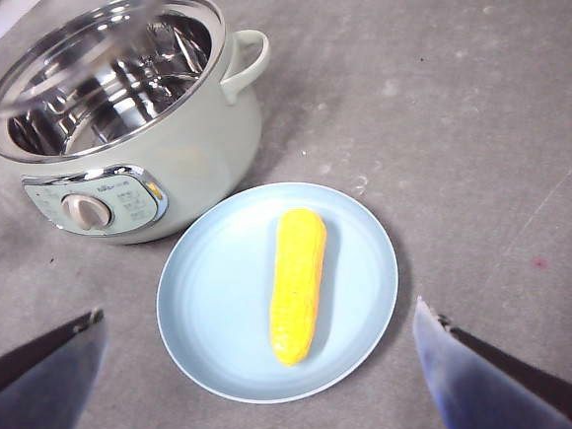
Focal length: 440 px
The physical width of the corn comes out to 0.037 meters.
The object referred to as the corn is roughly 0.129 meters long.
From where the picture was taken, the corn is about 0.337 meters away.
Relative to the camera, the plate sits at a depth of 0.388 meters.
